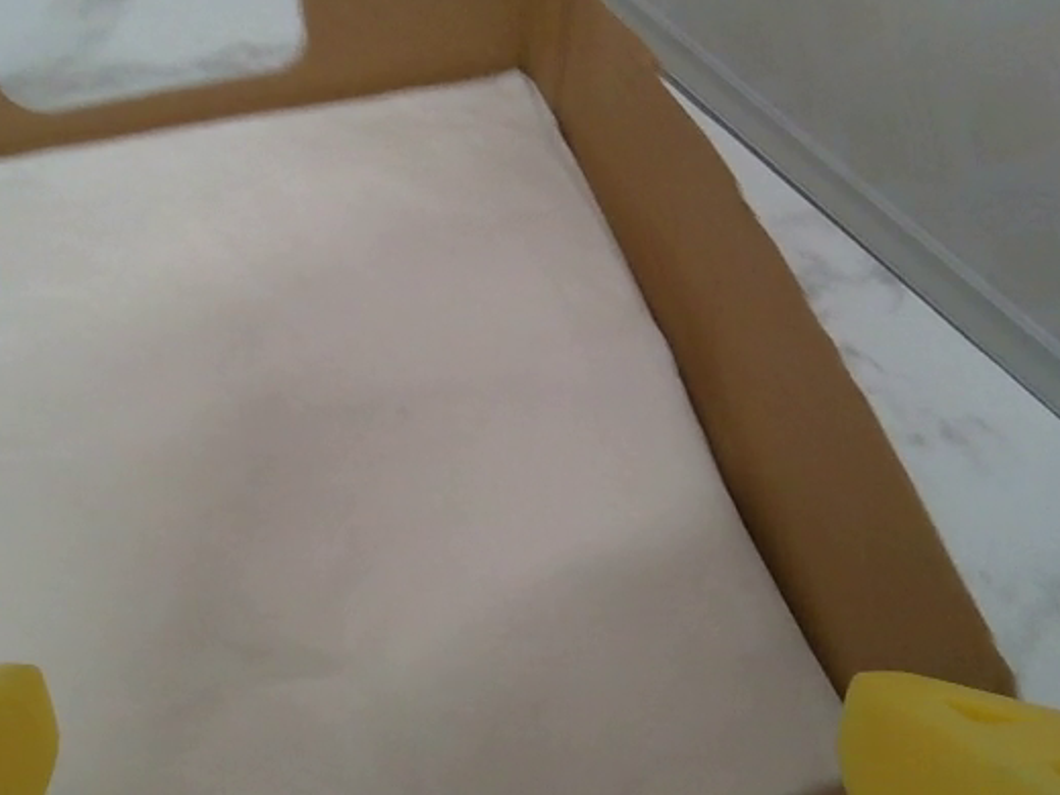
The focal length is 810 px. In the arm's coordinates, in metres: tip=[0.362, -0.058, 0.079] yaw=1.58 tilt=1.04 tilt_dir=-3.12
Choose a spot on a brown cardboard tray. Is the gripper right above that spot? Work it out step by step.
Brown cardboard tray: pixel (749, 335)
Where the gripper would land: (454, 786)
Gap right in the picture ≈ 0.058 m
Gap up in the picture ≈ 0.077 m
Picture right, in the arm's axes = (cos(yaw), sin(yaw)) = (cos(1.58), sin(1.58)) = (-0.009, 1.000)
Picture up, in the arm's axes = (-sin(yaw), cos(yaw)) = (-1.000, -0.009)
Move = gap right · picture right + gap up · picture up = 0.058 · (-0.009, 1.000) + 0.077 · (-1.000, -0.009) = (-0.078, 0.057) m
Target = tip + move = (0.362, -0.058) + (-0.078, 0.057) = (0.284, -0.001) m
Distance to move = √((-0.078)² + 0.057²) = 0.097 m
Lined up (within 0.02 m)? 0.097 ≥ 0.02, so no
